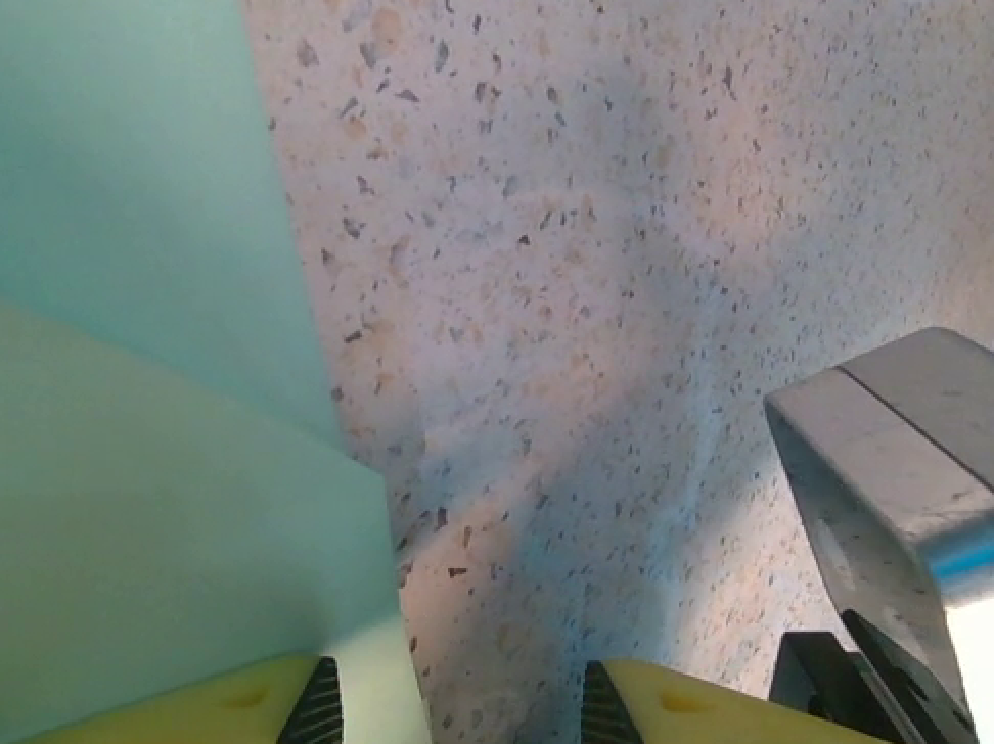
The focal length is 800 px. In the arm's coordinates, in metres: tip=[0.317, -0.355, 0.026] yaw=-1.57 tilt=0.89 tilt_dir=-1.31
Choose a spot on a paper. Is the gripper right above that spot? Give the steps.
Paper: pixel (19, 526)
Going straight down, the gripper lands at: (364, 643)
Offset right in the picture ≈ -0.039 m
Offset up in the picture ≈ 0.031 m
Picture right, in the arm's axes = (cos(yaw), sin(yaw)) = (cos(-1.57), sin(-1.57)) = (0.001, -1.000)
Picture up, in the arm's axes = (-sin(yaw), cos(yaw)) = (1.000, 0.001)
Move = offset right × picture right + offset up × picture up = -0.039 × (0.001, -1.000) + 0.031 × (1.000, 0.001) = (0.031, 0.039) m
Target = tip + move = (0.317, -0.355) + (0.031, 0.039) = (0.348, -0.316) m
Length of the move = √(0.031² + 0.039²) = 0.050 m
Lined up (within 0.02 m)? 0.050 ≥ 0.02, so no
